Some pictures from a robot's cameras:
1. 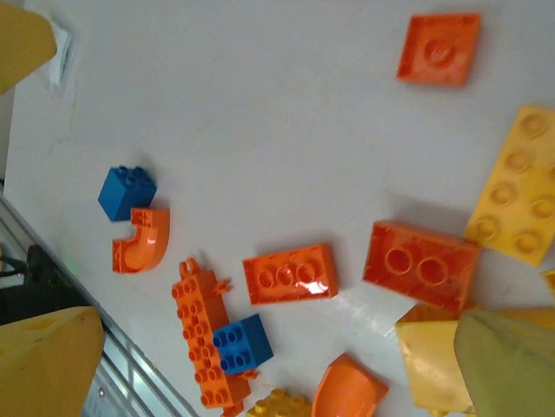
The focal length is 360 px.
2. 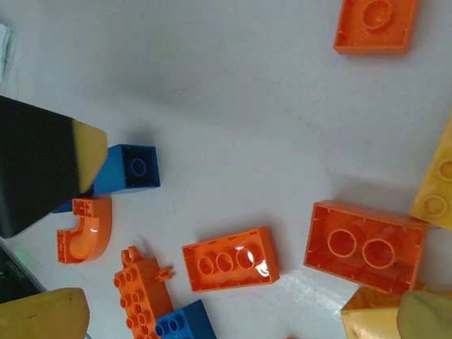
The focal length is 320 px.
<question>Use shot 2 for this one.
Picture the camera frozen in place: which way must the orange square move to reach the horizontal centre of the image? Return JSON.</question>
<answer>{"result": "left"}</answer>
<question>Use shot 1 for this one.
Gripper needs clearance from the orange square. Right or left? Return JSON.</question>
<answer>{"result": "left"}</answer>
